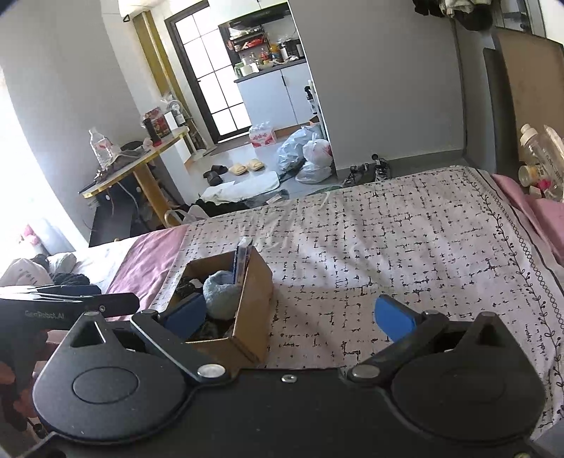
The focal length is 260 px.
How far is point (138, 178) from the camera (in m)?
1.05
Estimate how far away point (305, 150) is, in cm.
167.9
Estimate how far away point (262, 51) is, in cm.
248.7
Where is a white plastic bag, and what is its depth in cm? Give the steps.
Location: (261, 134)
Edges: (249, 138), (274, 132)
Size in the image = sqrt((274 - 249)**2 + (138 - 132)**2) = 26 px
Physical size ~ 27.0 cm
Depth = focal length * physical size / size in the image = 260 * 27.0 / 26 = 270.0 cm
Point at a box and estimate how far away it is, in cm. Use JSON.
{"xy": [241, 350], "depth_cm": 32.4}
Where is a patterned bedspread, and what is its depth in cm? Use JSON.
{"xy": [441, 240], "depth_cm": 46.7}
